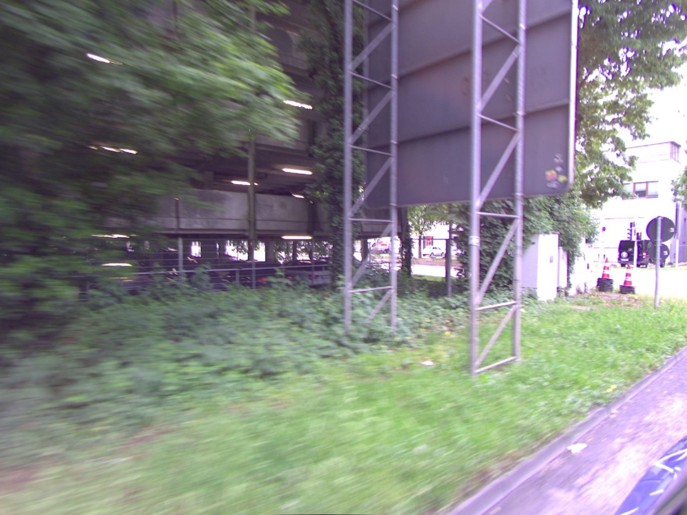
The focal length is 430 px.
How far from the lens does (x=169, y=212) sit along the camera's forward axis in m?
12.6

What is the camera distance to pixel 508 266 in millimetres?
10699

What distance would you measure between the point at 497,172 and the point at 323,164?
672 centimetres

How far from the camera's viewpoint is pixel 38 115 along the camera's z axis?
3.22 metres

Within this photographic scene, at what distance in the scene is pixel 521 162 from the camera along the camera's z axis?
521 centimetres

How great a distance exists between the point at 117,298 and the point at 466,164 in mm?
9672

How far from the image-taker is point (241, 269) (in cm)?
1428

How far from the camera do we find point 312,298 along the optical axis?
10.1 m

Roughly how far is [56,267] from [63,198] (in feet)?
2.13

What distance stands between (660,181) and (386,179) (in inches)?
2089

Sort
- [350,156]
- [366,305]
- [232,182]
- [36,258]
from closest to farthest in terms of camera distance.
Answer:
[36,258] → [350,156] → [366,305] → [232,182]

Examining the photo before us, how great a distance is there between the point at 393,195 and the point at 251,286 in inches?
356

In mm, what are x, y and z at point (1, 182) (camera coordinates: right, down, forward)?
(-2967, -628, 3571)

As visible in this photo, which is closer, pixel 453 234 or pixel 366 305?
pixel 366 305

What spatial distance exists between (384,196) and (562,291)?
7.34m

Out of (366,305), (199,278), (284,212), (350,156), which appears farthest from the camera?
(284,212)

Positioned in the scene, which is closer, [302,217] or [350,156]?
[350,156]

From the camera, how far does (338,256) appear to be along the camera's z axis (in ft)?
39.8

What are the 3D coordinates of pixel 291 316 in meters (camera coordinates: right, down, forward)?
(-1.01, 1.10, 8.17)

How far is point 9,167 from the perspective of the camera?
3733mm

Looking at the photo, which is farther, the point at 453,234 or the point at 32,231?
the point at 453,234

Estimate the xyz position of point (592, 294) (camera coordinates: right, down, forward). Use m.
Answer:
(7.31, 1.05, 12.88)

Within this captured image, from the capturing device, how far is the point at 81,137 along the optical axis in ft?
15.1
